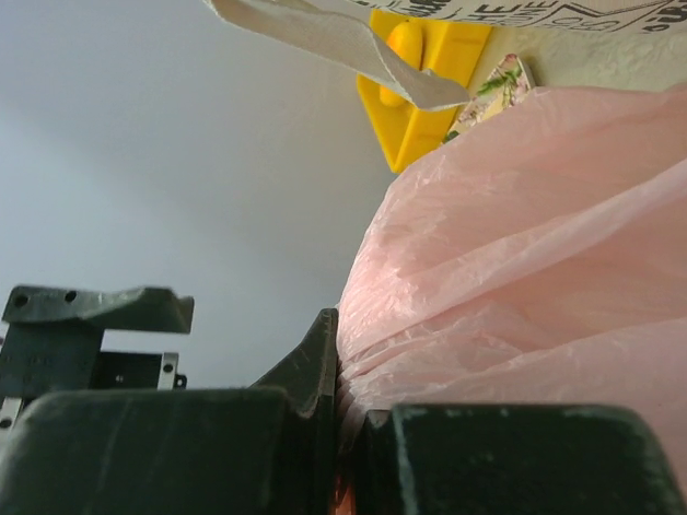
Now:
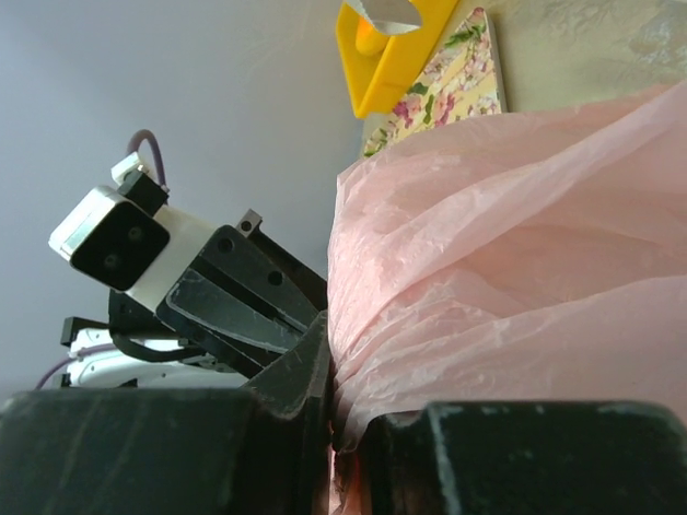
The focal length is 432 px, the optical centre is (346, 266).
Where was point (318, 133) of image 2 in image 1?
[354, 188]
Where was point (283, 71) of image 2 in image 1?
[312, 134]
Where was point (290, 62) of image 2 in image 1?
[317, 125]
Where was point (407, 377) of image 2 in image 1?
moved
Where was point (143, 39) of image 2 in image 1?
[177, 129]
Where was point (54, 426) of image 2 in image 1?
on the gripper
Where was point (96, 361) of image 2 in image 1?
hidden
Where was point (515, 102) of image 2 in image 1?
hidden
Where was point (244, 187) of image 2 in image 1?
[288, 252]
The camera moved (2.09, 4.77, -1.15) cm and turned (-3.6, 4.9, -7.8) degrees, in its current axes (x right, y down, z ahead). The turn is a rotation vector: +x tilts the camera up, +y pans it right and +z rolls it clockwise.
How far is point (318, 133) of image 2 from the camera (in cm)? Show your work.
Match in image 1: (354, 188)
Lens distortion: small
With the camera's turn undone = (354, 188) rotated by (3.6, -4.9, 7.8) degrees = (330, 159)
Disparity in y = 159 - 133 = 26 px
Pixels from centre = 159 - 266 = -107 px
Depth = (focal length * move down - pixels from centre * move ahead) / disparity = (432 * 4.77 - (-107) * (-1.15)) / 26 = (2060.64 - 123.05) / 26 = 1937.59 / 26 = 74.5 cm
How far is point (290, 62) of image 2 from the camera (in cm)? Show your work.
Match in image 1: (317, 125)
Lens distortion: small
With the camera's turn undone = (317, 125) rotated by (3.6, -4.9, 7.8) degrees = (301, 88)
Disparity in y = 88 - 62 = 26 px
Pixels from centre = 88 - 266 = -178 px
Depth = (focal length * move down - pixels from centre * move ahead) / disparity = (432 * 4.77 - (-178) * (-1.15)) / 26 = (2060.64 - 204.7) / 26 = 1855.94 / 26 = 71.4 cm
